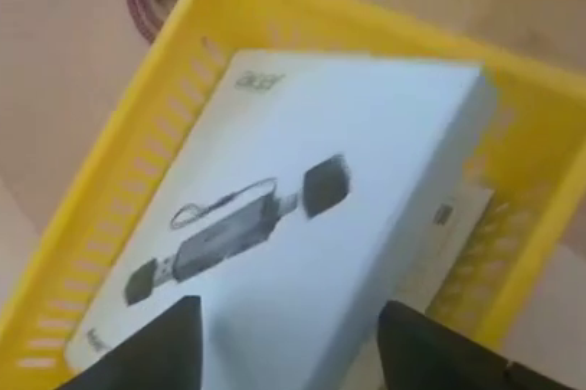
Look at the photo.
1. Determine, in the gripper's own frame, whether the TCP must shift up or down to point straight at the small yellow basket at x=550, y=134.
Up.
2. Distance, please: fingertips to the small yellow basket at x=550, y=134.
Approximately 3.1 inches.
